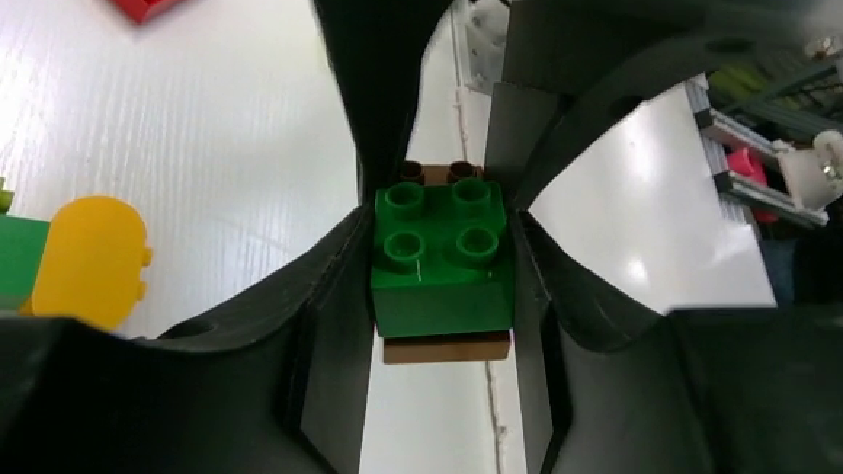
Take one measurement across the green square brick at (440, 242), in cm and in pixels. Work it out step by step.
True size ~ 3.5 cm
Endpoints: (438, 186), (445, 333)
Size in the image = sqrt((445 - 438)**2 + (333 - 186)**2) = 147 px
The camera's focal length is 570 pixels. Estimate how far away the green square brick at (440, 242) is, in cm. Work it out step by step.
Depth = focal length * true size / size in the image = 570 * 3.5 / 147 = 13.6 cm
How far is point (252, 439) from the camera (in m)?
0.061
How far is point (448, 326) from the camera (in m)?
0.131
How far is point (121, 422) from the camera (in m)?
0.044
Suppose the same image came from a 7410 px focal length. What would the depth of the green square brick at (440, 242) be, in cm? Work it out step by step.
Depth = focal length * true size / size in the image = 7410 * 3.5 / 147 = 176.4 cm
